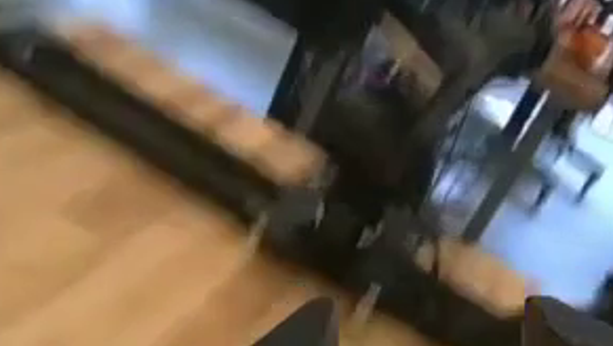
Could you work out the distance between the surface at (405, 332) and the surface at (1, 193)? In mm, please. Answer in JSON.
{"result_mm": 324}
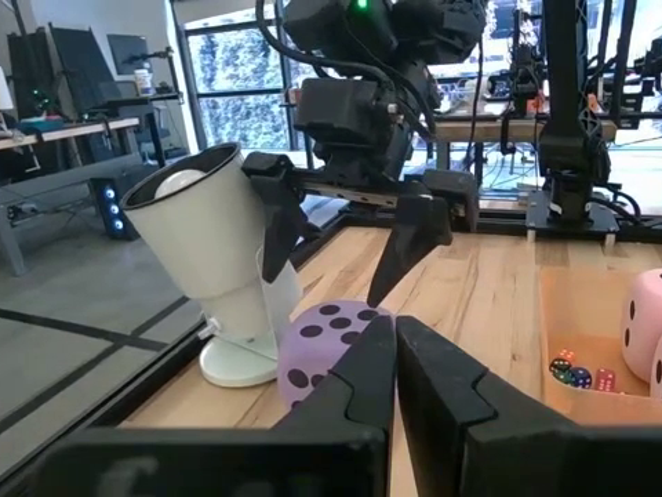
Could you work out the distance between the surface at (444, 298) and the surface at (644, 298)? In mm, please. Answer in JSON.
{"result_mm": 215}
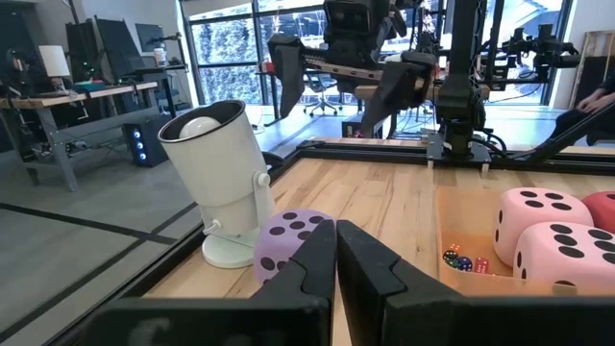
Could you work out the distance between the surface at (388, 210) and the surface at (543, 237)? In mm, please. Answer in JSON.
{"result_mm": 244}
